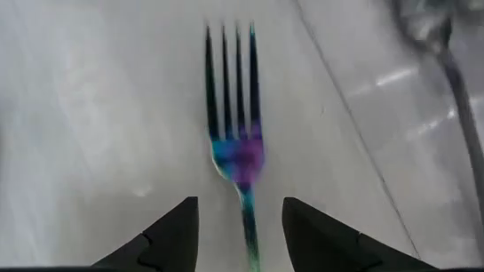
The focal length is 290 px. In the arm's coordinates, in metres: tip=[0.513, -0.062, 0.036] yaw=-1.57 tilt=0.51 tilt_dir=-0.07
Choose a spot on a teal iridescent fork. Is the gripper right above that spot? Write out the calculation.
Teal iridescent fork: pixel (235, 153)
Spot straight below the gripper: (231, 209)
Error right in the picture ~ 0.002 m
Error up in the picture ~ 0.027 m
Picture right, in the arm's axes = (cos(yaw), sin(yaw)) = (cos(-1.57), sin(-1.57)) = (0.001, -1.000)
Picture up, in the arm's axes = (-sin(yaw), cos(yaw)) = (1.000, 0.001)
Move = error right * picture right + error up * picture up = 0.002 * (0.001, -1.000) + 0.027 * (1.000, 0.001) = (0.027, -0.002) m
Goal = tip + move = (0.513, -0.062) + (0.027, -0.002) = (0.540, -0.064) m
Length of the move = sqrt(0.027**2 + (-0.002)**2) = 0.027 m
Lined up (within 0.02 m)? 0.027 >= 0.02, so no
